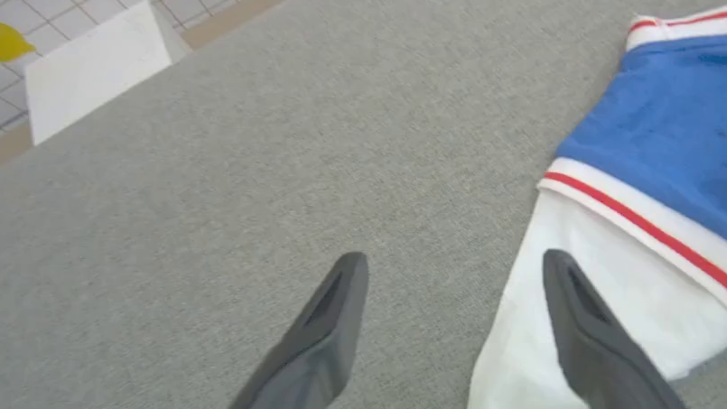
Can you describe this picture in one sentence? Two dark gripper fingers reach over a grey fabric-like surface with a blue and white garment or cloth with red trim on the right, and a white object and tiles at the top left.
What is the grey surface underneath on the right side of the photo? It is underneath a piece of blue and white fabric with red stripes.
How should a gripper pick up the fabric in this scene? It should pinch a fold or edge of the fabric gently and lift it slowly so it doesn't slip.
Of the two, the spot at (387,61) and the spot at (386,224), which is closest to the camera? Of the spot at (387,61) and the spot at (386,224), the one in front from the camera's view is the spot at (386,224).
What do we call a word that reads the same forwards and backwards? A palindrome
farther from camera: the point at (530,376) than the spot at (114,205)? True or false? false
